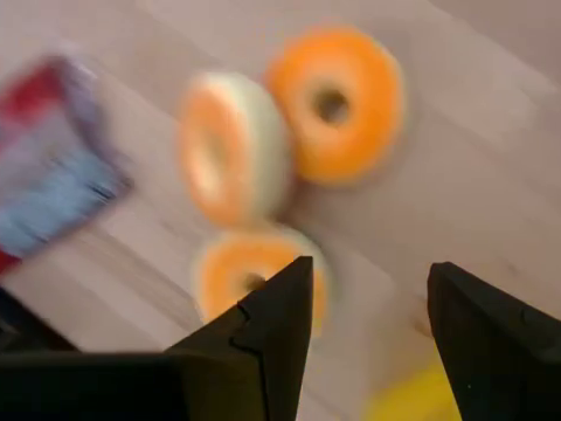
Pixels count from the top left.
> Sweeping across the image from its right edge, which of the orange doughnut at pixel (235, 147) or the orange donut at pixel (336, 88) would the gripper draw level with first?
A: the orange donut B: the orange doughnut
A
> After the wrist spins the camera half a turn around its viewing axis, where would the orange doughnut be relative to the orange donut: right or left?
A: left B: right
B
